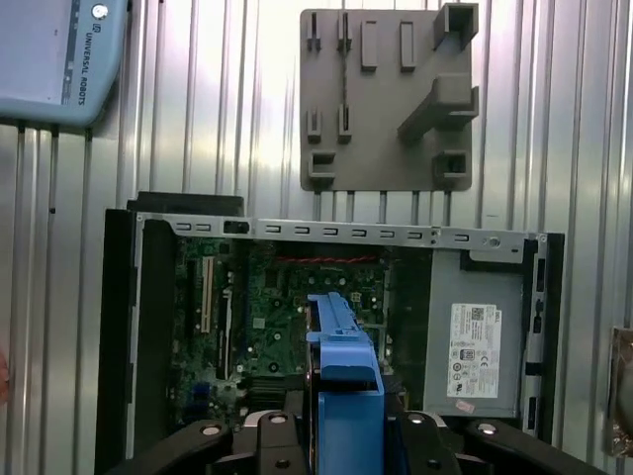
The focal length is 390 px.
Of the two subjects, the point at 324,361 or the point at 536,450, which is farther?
the point at 324,361

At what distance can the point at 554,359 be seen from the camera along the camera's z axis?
312mm

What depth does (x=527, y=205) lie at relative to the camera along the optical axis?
48.3cm

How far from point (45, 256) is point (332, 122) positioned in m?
0.38

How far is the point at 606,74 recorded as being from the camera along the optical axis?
48.4 cm

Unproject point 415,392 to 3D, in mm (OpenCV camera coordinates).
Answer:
(89, 132, 345)

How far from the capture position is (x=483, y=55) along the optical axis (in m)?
0.48

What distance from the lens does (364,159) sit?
468 mm

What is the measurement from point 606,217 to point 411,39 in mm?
327

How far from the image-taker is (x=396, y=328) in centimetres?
43.4

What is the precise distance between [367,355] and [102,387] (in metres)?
0.26

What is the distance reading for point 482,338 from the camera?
324 millimetres

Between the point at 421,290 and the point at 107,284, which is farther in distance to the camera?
the point at 421,290

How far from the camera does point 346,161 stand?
466 millimetres

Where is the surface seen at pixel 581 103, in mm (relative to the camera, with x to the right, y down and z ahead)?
(333, -175, 484)

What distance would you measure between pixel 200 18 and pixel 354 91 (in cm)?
20.9

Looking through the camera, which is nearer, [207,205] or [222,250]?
[207,205]

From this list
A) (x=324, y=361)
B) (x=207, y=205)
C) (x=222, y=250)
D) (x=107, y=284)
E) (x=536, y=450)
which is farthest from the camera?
(x=222, y=250)

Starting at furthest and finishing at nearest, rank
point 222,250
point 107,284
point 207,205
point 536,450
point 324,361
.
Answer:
point 222,250 → point 207,205 → point 107,284 → point 324,361 → point 536,450

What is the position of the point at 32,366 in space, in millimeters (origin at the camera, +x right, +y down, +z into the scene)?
(-343, 150, 471)

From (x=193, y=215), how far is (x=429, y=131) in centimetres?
31.0

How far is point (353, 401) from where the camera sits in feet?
0.41

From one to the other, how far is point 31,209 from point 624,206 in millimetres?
732
